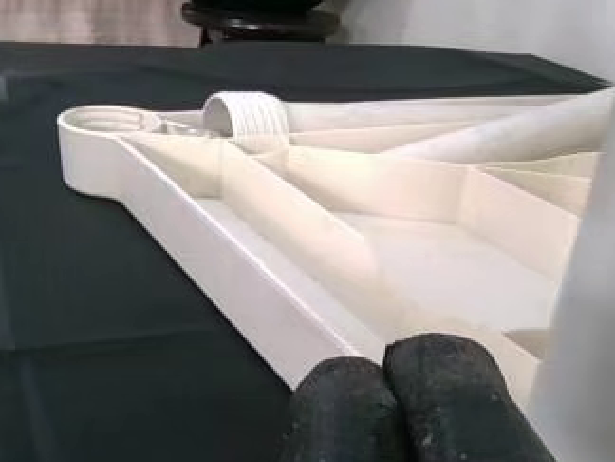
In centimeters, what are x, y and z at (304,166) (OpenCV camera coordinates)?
(-0.1, -3.2, 40.6)

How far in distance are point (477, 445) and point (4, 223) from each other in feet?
1.116

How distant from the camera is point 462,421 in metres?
0.070

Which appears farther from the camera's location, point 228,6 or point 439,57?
point 228,6

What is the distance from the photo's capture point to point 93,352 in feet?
0.903

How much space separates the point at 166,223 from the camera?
13.45 inches

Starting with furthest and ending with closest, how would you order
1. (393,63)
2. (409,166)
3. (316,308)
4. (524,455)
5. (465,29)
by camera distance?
(465,29), (393,63), (409,166), (316,308), (524,455)

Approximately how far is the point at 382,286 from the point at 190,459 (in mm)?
97

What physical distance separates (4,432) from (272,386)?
8.5cm

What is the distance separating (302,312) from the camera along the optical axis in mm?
243

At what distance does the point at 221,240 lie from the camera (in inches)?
11.52

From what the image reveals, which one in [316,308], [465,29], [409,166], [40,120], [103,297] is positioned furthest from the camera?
[465,29]

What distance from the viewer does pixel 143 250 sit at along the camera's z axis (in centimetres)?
35.3

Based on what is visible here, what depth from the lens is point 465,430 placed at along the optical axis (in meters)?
0.069

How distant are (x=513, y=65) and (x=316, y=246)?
1.992ft

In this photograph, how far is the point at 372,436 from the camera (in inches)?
2.84

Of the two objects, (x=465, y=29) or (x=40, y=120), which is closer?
(x=40, y=120)

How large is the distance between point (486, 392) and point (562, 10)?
0.918m

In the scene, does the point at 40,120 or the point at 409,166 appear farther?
the point at 40,120

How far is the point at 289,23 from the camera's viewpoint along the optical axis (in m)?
1.132

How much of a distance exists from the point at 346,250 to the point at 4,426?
0.138m

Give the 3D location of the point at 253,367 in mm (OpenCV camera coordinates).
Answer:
(-19, 49, 275)

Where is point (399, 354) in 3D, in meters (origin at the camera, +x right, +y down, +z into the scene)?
(0.011, 0.014, 0.088)
